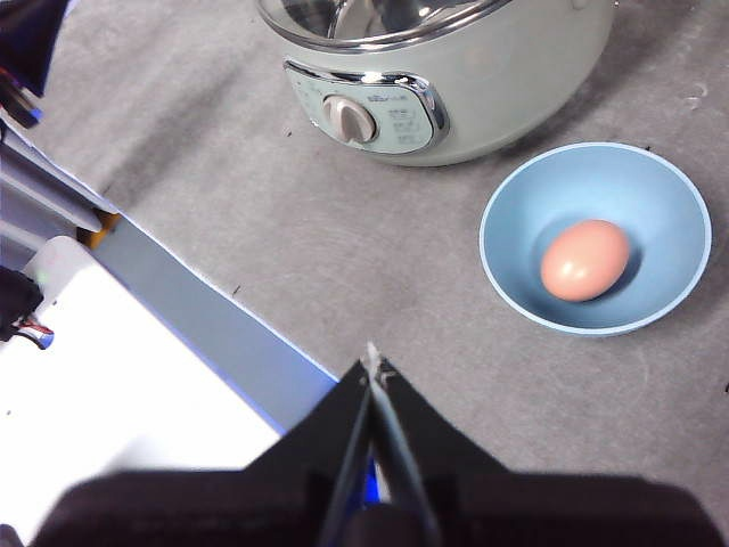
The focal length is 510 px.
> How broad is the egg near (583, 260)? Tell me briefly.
Just about 5.6 cm.
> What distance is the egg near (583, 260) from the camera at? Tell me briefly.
30.5 cm or so.
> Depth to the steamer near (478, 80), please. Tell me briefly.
Around 30.9 cm.
